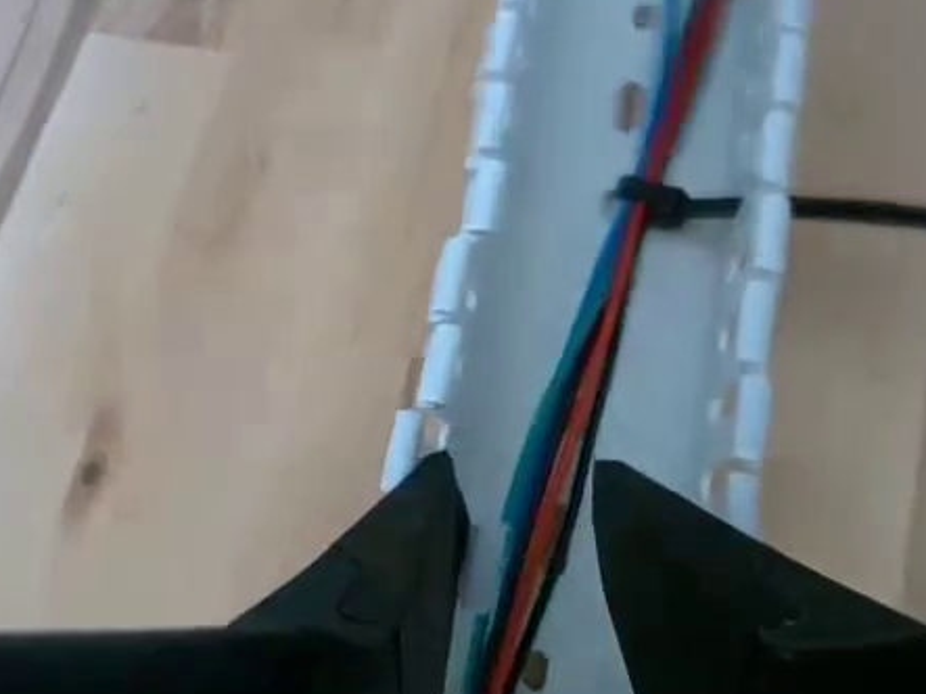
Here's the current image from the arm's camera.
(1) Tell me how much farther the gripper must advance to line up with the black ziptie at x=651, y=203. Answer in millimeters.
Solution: 41 mm.
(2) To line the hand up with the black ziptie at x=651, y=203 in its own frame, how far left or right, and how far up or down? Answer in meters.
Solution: Right 0.026 m / up 0.041 m.
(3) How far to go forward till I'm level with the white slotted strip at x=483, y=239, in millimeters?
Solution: 38 mm.
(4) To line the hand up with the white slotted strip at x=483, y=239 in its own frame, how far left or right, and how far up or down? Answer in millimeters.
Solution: Left 7 mm / up 35 mm.
